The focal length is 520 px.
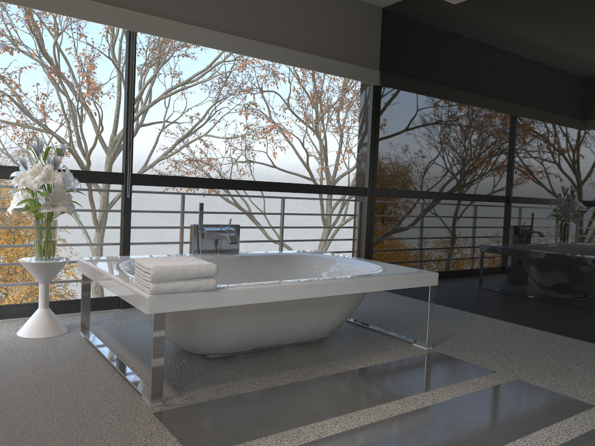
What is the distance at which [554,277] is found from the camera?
3950mm

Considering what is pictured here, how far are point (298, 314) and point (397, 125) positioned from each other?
9.46 ft

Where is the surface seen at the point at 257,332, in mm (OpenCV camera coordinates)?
(-232, 660, 2964)

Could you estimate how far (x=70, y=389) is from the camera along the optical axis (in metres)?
2.45

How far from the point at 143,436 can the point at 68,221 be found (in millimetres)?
3714

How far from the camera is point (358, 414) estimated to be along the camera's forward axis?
7.62 feet

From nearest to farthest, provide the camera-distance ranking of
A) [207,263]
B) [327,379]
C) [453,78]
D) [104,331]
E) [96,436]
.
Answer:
1. [96,436]
2. [207,263]
3. [327,379]
4. [104,331]
5. [453,78]

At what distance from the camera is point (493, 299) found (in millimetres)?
4378

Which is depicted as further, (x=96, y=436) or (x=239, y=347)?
(x=239, y=347)

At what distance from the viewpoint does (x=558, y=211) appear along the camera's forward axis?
393cm

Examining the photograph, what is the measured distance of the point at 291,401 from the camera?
243 cm

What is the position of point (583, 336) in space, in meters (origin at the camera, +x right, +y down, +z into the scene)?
(2.09, 0.87, 3.77)

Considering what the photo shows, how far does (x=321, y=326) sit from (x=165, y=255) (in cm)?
121

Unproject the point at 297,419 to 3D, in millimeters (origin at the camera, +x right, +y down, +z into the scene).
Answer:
(-1, 877, 2238)

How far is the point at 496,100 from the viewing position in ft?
14.3

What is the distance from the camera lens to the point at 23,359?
9.32 ft

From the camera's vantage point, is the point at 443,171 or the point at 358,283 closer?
the point at 358,283

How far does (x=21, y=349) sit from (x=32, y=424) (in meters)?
1.07

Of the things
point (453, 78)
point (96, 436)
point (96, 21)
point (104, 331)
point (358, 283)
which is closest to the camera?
point (96, 436)

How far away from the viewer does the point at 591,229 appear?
374 cm

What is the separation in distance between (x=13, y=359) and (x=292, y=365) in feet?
5.06

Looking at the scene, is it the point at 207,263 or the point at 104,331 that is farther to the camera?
the point at 104,331

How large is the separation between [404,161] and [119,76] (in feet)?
46.4
